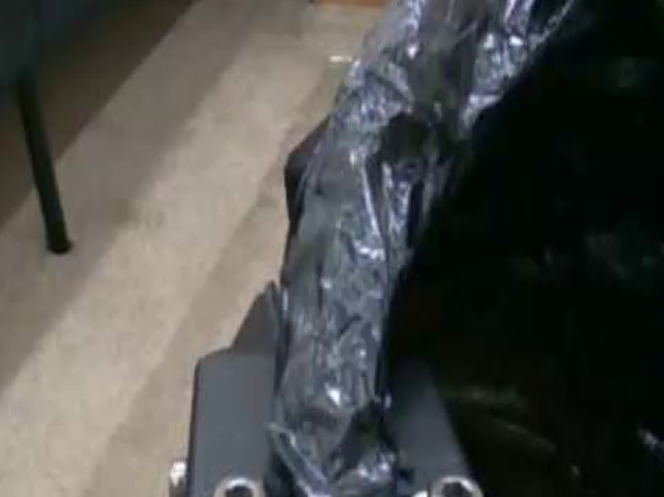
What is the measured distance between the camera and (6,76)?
0.65 m

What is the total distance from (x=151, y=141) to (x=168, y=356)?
1.209 ft

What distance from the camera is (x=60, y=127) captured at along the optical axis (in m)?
1.02

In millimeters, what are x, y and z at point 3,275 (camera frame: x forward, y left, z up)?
(774, 392, -22)

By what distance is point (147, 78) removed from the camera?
1.13 meters

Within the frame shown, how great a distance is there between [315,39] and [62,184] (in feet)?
1.69

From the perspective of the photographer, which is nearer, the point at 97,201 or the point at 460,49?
the point at 460,49

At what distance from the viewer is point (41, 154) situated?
0.77 meters

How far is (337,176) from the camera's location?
0.392ft

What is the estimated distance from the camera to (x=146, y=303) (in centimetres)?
75.2

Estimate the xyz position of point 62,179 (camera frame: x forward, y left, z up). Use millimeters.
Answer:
(920, 374, 74)

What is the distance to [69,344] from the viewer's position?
2.307ft

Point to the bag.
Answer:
[352,302]

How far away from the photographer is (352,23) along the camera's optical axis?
4.217 feet

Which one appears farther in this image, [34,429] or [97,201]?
[97,201]

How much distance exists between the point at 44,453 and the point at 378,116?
57.6 centimetres

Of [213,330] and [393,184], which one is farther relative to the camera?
[213,330]

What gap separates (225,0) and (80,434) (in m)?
0.89
